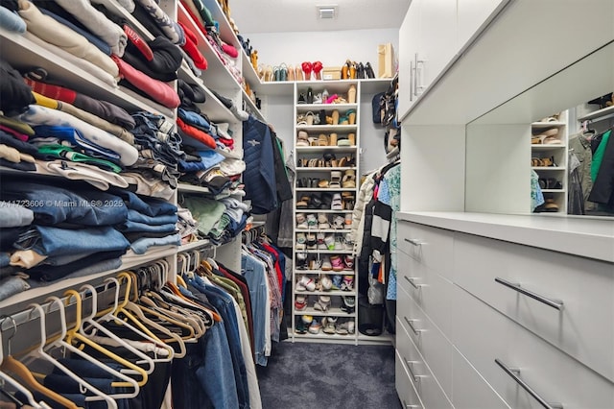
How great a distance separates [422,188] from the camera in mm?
1526

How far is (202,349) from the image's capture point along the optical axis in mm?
845

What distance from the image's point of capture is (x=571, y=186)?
102 cm

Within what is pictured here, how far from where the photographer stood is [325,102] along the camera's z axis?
94.4 inches

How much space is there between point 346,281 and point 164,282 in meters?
1.72

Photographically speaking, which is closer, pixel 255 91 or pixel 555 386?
pixel 555 386

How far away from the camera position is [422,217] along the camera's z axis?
1138mm

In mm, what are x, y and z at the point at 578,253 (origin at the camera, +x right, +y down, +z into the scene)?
(458, 83, 449)

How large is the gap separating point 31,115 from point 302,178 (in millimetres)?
2127

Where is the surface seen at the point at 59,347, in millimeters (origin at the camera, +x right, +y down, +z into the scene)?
(-639, 367, 685)

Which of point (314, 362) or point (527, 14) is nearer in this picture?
point (527, 14)

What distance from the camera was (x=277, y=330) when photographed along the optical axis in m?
1.90

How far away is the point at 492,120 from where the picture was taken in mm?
1411

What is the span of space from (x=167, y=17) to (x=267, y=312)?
150cm

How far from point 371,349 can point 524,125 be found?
6.20 ft

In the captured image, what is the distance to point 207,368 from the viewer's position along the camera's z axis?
822 mm

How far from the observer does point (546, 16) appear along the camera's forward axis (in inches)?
26.7

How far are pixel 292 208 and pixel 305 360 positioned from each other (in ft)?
3.97

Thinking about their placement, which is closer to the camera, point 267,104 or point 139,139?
point 139,139

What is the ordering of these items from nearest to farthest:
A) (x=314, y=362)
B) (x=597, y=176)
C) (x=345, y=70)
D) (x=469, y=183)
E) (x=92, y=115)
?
(x=92, y=115)
(x=597, y=176)
(x=469, y=183)
(x=314, y=362)
(x=345, y=70)

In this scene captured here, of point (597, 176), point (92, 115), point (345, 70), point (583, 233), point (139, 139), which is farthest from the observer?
point (345, 70)

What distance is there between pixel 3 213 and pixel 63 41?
0.35 meters

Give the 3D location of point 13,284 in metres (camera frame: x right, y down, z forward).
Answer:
(-0.48, 0.13, 0.43)
